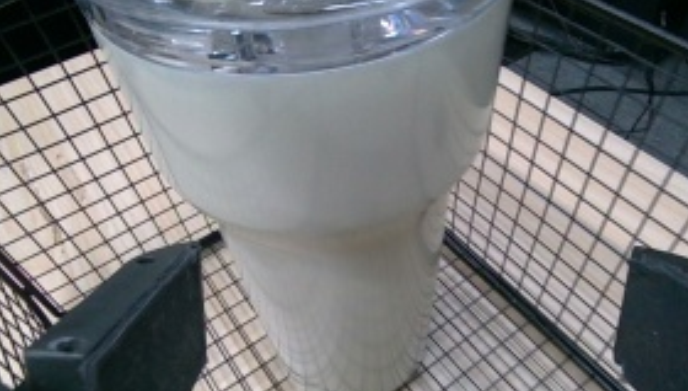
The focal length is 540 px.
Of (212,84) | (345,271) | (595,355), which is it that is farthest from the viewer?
(595,355)

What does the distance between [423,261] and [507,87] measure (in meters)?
0.267

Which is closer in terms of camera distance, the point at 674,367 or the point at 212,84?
the point at 674,367

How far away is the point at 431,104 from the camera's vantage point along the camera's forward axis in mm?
112

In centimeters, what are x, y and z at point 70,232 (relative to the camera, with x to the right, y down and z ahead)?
(-17.2, 2.3, 33.8)

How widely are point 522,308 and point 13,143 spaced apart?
14.61 inches

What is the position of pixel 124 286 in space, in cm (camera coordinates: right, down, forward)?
(-3.3, 1.4, 8.0)

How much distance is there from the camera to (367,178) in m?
0.118

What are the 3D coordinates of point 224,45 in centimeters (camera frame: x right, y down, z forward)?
(-2.1, -2.6, 9.5)

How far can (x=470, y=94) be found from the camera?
0.392ft

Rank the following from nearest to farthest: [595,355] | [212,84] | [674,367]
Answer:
[674,367], [212,84], [595,355]

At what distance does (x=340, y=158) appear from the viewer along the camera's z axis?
0.112m

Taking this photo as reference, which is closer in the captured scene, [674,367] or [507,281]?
[674,367]

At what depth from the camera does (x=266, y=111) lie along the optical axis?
103 mm

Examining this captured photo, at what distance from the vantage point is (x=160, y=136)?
12.2 centimetres

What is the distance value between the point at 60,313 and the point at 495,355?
0.224 m

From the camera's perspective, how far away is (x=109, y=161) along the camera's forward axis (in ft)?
1.252

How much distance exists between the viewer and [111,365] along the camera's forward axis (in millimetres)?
65

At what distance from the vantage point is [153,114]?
116mm

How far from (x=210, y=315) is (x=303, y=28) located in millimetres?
227

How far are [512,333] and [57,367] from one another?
0.797ft

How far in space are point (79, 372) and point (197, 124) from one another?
6.0 centimetres

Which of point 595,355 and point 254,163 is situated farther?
point 595,355
